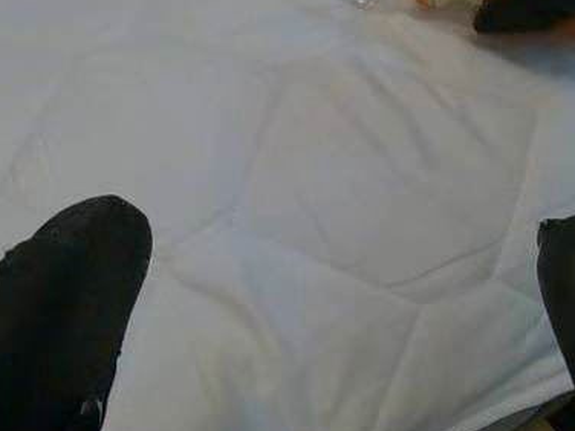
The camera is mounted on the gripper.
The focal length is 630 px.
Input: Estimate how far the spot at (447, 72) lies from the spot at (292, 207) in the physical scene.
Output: 103 mm
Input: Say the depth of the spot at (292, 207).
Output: 285 mm
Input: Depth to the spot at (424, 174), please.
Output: 287 mm
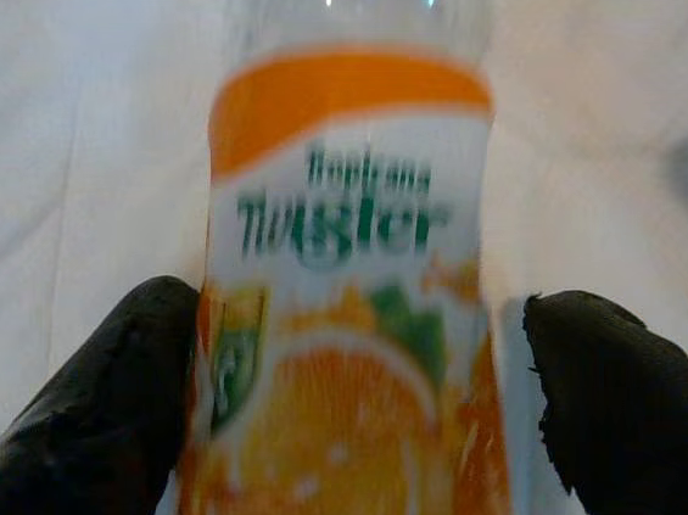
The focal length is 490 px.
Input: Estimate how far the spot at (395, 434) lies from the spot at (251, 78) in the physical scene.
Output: 60 mm
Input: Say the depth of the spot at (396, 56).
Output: 81 mm
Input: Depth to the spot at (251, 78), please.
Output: 81 mm
